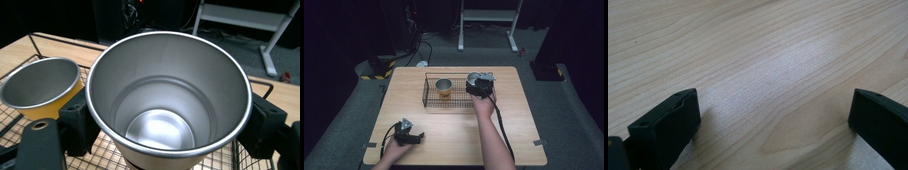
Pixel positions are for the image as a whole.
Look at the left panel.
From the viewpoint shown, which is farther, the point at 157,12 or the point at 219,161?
the point at 157,12

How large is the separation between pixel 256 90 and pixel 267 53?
1526mm

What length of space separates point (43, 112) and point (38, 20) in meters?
1.203

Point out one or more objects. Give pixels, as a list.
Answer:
- empty steel cup (168, 92)

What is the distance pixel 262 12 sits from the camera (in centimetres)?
133.9

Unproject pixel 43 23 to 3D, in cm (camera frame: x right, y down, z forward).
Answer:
(-75.5, -43.4, 108.4)

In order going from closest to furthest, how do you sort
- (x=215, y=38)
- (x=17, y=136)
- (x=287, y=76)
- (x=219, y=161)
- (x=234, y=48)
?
1. (x=219, y=161)
2. (x=17, y=136)
3. (x=287, y=76)
4. (x=234, y=48)
5. (x=215, y=38)

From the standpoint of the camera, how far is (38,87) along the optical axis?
8.56 inches

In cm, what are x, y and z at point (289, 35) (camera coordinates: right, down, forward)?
(149.7, -52.7, 164.4)

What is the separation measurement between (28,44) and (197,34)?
68.04 inches

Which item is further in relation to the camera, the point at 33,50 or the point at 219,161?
the point at 33,50

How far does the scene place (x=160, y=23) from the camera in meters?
1.679

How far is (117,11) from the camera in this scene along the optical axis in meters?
1.357

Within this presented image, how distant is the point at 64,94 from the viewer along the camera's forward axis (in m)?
0.165

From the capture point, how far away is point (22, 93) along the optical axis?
0.643 feet

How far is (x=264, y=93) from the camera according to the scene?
0.323m

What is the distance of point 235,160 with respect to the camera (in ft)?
0.741

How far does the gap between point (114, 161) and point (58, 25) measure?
1.232 meters
